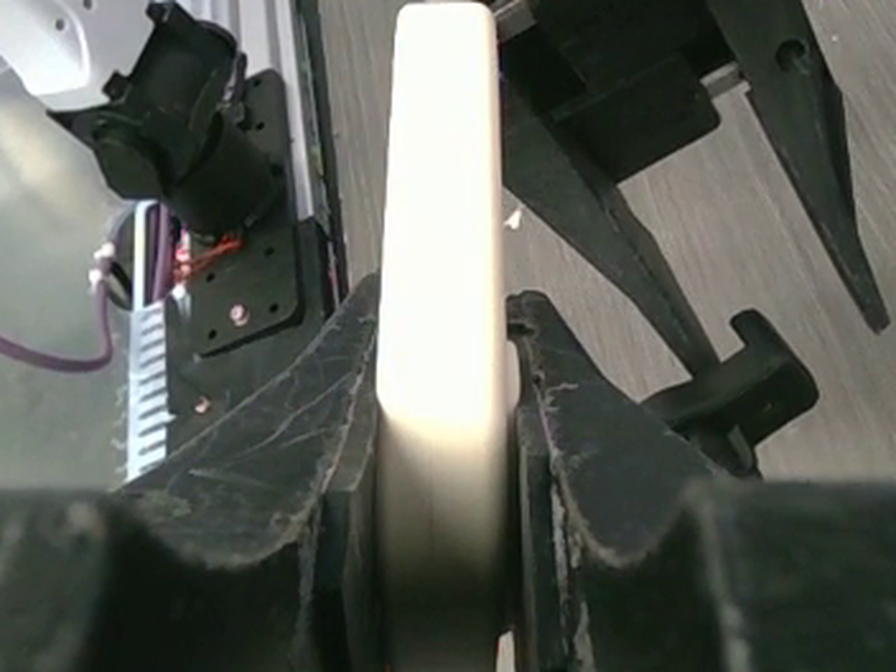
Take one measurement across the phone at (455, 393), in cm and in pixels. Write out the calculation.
Actual span ~ 1.3 cm
Edge pixels: (378, 393), (518, 393)
Apparent span = 518 - 378 = 140 px
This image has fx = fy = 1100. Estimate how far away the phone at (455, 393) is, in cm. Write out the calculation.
Depth = focal length * actual span / apparent span = 1100 * 1.3 / 140 = 10.2 cm
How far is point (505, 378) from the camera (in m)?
0.104
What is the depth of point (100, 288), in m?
0.679
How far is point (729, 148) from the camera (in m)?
0.552
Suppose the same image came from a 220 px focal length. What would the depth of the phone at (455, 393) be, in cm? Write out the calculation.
Depth = focal length * actual span / apparent span = 220 * 1.3 / 140 = 2.0 cm
